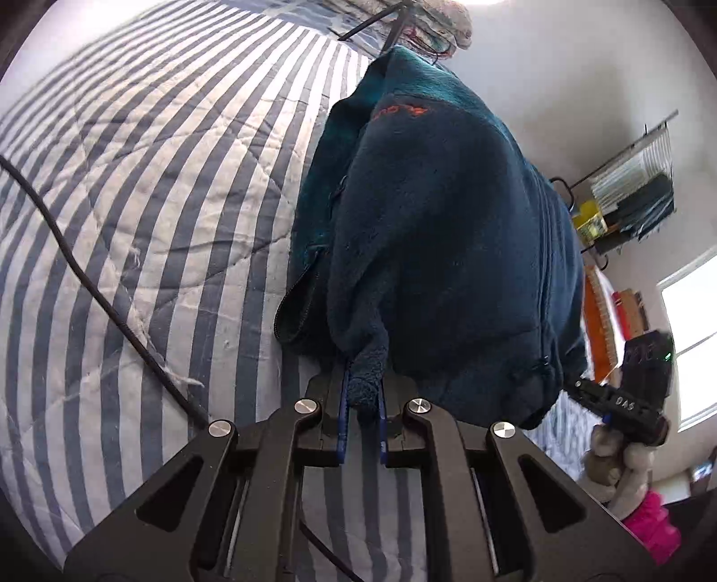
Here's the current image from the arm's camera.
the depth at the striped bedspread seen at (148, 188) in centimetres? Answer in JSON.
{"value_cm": 11.1}
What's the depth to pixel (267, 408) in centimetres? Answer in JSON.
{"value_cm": 11.1}
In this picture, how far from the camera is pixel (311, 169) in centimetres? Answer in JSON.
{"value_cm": 17.2}
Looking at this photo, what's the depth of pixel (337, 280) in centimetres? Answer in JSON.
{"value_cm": 11.0}
